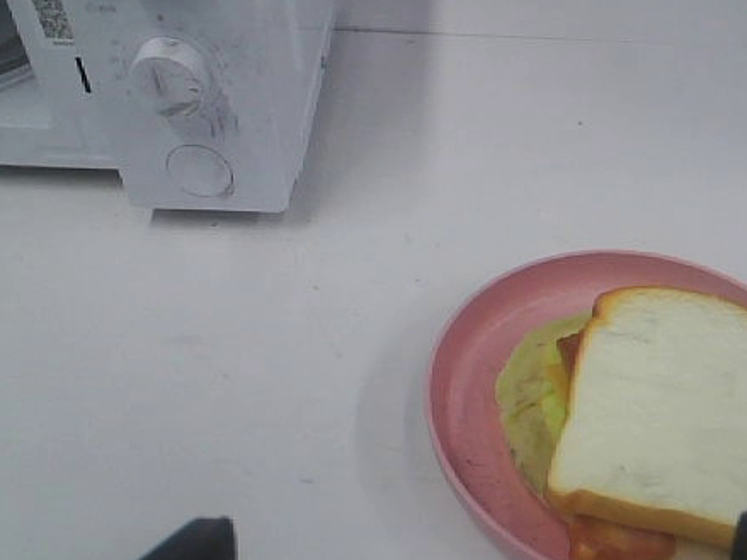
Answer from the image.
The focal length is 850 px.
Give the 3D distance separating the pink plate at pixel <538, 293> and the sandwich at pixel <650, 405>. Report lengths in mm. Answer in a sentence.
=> I'd say 121 mm.
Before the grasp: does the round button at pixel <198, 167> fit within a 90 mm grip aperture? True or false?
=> true
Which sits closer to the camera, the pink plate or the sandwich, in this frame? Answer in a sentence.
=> It's the sandwich.
